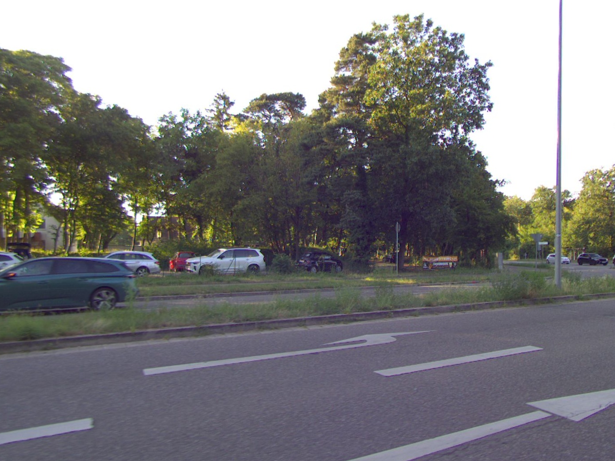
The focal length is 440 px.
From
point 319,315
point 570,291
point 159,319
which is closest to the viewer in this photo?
point 159,319

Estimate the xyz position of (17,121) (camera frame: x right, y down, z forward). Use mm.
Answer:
(-17967, -6466, 28192)

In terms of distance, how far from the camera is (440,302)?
9.91m

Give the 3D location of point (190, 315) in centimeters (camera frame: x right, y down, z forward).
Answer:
(-201, 143, 764)

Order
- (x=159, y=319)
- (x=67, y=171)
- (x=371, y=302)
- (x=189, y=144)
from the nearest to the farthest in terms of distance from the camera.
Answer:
(x=159, y=319), (x=371, y=302), (x=67, y=171), (x=189, y=144)

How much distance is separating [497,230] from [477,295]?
87.7 ft

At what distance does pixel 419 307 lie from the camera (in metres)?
9.58

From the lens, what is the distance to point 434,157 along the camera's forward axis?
2655cm

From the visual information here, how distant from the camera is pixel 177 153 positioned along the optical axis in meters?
42.3

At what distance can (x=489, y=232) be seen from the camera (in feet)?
118

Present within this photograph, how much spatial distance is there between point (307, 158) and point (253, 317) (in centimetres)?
2456

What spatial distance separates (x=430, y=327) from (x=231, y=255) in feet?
66.1

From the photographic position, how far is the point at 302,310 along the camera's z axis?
8589mm

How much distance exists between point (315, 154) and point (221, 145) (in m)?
12.6

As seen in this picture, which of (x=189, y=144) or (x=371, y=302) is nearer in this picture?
(x=371, y=302)

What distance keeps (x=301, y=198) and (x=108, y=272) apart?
80.0 feet

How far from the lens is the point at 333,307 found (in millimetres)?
8869

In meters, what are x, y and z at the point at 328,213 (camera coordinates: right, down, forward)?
(2.97, -2.28, 60.53)

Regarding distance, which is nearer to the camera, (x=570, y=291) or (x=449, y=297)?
(x=449, y=297)

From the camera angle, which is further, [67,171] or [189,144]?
[189,144]

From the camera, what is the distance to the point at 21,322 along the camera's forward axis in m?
6.32

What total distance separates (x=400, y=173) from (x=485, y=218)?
12.4m

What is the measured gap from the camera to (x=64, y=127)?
107ft
